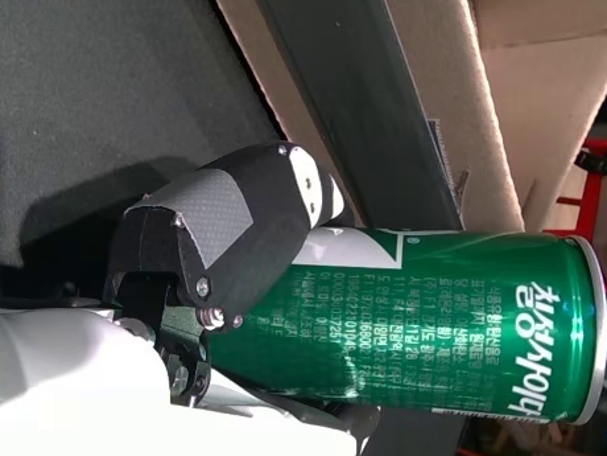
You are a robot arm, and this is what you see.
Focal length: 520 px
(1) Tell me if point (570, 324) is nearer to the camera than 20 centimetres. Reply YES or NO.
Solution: YES
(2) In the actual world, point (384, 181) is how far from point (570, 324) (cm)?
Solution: Approximately 11.2 centimetres
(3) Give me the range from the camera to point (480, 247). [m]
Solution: Approximately 0.125 metres
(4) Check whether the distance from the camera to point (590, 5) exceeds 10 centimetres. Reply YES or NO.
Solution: YES
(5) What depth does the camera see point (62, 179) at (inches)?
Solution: Approximately 6.2 inches
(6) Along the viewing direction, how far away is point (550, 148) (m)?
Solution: Approximately 0.246 metres
